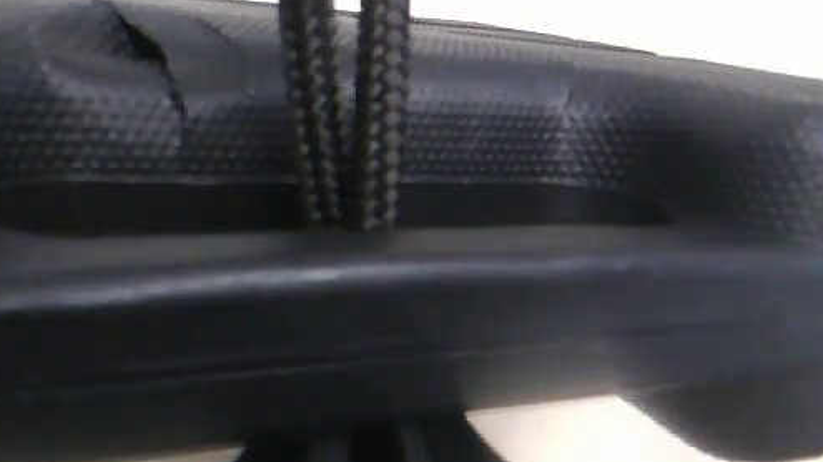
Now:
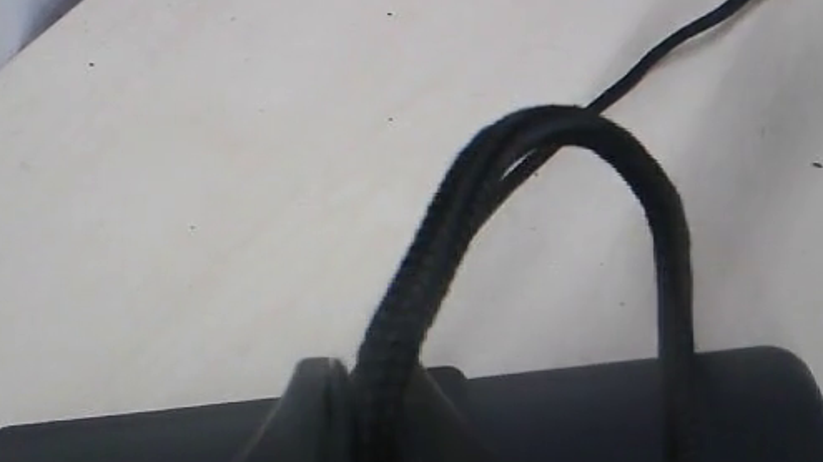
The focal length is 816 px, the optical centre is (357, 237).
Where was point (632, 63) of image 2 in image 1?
out of view
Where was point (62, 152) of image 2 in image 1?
out of view
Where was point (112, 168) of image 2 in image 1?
out of view
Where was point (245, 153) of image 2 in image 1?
out of view
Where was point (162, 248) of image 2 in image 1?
out of view
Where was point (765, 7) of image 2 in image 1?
out of view
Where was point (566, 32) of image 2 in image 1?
out of view
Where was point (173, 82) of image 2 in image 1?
out of view
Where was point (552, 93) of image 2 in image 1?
out of view
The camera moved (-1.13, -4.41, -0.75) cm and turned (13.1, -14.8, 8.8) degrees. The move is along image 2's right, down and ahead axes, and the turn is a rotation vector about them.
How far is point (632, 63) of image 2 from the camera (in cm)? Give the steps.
In image 1: out of view, so can't triangulate
Estimated depth ≈ 41.2 cm
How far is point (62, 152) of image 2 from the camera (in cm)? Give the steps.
In image 1: out of view, so can't triangulate
Estimated depth ≈ 35.6 cm
